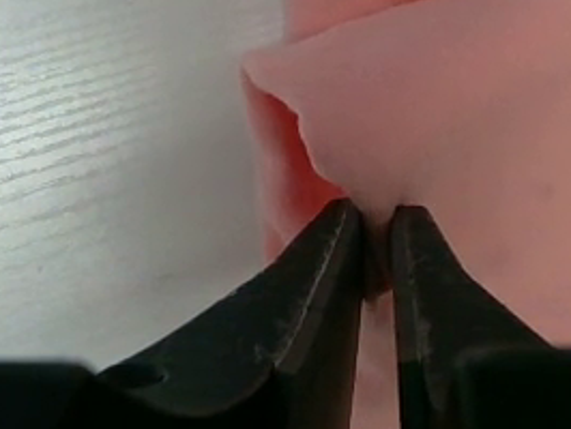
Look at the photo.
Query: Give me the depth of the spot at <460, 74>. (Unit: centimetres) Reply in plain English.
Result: Seen from the camera, the spot at <460, 74> lies at a depth of 18 centimetres.
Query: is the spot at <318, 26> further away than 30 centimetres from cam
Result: no
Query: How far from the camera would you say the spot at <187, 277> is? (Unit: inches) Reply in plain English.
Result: The camera sees the spot at <187, 277> at a depth of 8 inches.
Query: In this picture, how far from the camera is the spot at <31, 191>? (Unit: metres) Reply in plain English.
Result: Looking through the camera, the spot at <31, 191> is about 0.20 metres away.
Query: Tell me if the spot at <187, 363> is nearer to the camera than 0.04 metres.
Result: no
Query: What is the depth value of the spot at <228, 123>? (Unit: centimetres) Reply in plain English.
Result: The spot at <228, 123> appears at a camera distance of 20 centimetres.
